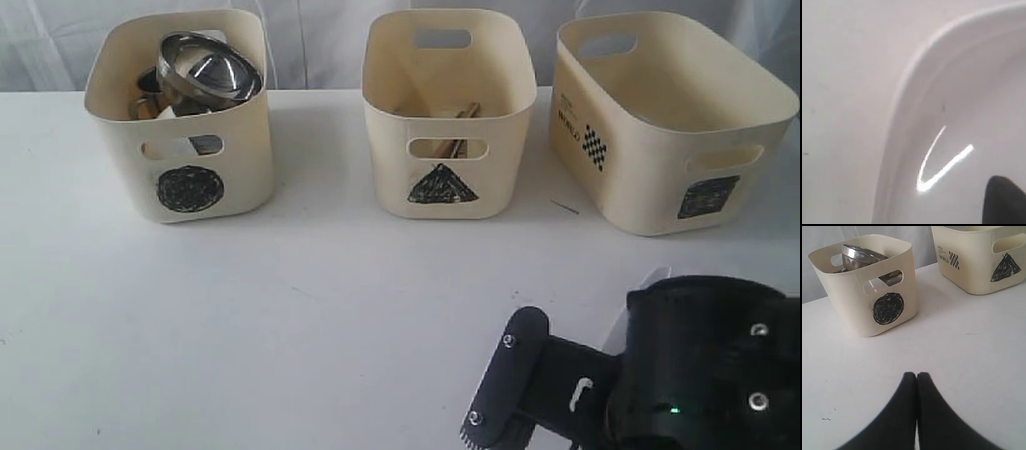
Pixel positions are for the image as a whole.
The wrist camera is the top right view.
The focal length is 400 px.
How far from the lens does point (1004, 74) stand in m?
0.208

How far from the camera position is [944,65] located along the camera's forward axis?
0.190 metres

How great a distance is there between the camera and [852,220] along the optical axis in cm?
19.6

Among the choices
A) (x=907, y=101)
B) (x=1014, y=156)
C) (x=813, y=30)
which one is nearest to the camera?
(x=813, y=30)

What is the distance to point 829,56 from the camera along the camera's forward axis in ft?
0.538

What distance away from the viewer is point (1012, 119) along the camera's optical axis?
22.1 cm

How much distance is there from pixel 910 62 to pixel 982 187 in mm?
89

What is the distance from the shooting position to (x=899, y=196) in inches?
8.13

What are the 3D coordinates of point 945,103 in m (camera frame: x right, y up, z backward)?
(0.016, 0.004, -0.198)

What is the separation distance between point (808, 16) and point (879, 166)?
77 millimetres

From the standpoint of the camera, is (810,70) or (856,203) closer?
(810,70)

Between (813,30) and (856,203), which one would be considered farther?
(856,203)

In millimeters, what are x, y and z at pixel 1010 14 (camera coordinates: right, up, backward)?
(47, 47, -197)

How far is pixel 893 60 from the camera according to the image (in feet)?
0.583

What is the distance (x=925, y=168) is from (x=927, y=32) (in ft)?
0.230

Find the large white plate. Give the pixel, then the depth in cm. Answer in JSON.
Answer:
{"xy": [1025, 119], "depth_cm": 22.5}

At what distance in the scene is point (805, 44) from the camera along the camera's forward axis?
0.159 metres
